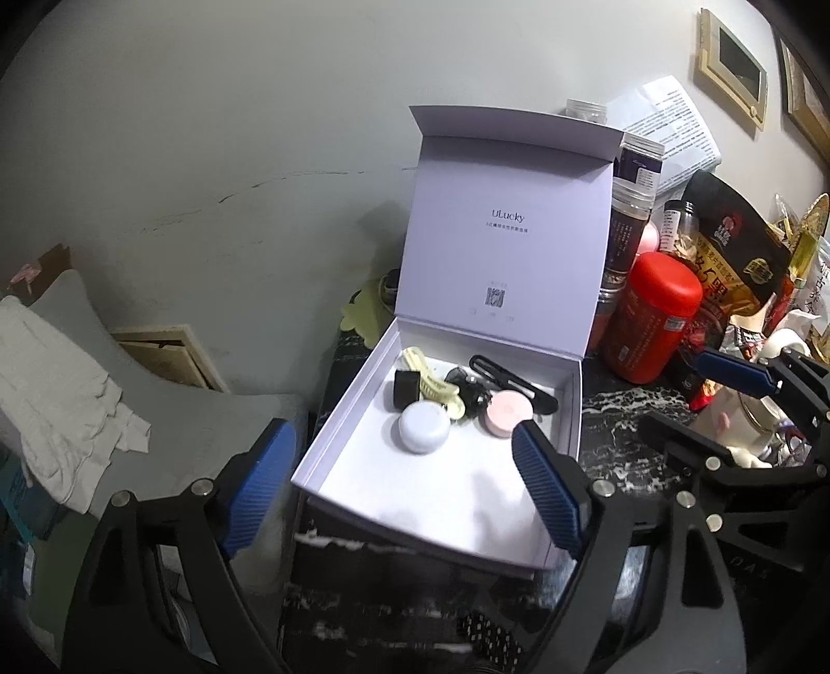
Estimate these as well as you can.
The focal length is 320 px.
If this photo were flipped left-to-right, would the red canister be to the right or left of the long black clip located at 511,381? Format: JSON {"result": "left"}
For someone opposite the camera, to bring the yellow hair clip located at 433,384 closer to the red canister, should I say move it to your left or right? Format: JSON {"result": "left"}
